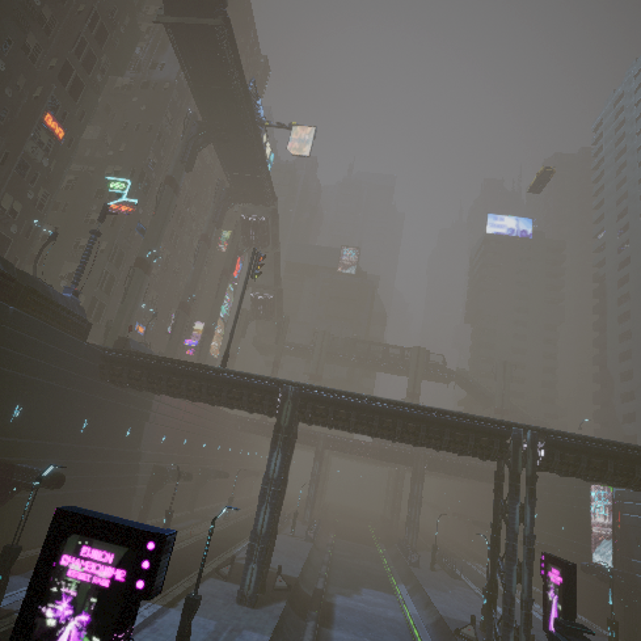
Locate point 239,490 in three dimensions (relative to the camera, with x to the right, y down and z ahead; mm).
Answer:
(-13804, 28558, 69252)

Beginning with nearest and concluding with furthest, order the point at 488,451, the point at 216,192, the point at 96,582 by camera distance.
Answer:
the point at 96,582, the point at 488,451, the point at 216,192

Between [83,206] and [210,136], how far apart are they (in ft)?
49.3

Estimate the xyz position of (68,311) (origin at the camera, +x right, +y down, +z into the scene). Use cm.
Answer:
(-1478, -52, 2392)

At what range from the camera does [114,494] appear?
30.8m

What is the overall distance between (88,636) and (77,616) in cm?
38

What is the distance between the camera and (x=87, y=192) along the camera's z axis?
42927 mm

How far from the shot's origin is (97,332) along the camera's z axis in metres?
43.4

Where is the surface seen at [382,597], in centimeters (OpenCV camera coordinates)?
(487, 2236, 3378)

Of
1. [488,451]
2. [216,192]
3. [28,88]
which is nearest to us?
[488,451]

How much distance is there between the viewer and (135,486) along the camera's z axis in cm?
3393

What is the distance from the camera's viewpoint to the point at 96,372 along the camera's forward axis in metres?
26.5

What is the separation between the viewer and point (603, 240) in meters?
74.3

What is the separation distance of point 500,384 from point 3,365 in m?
67.6

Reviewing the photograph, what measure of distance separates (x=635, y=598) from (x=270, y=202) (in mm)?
52012

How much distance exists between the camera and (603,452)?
23.1 meters

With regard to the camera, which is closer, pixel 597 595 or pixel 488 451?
pixel 488 451

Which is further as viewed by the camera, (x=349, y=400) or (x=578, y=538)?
(x=578, y=538)

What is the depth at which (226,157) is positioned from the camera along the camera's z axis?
47.5 metres

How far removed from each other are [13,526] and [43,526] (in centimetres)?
257

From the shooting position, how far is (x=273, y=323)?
7240 cm

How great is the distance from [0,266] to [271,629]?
70.6 feet

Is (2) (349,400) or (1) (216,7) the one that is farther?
(1) (216,7)
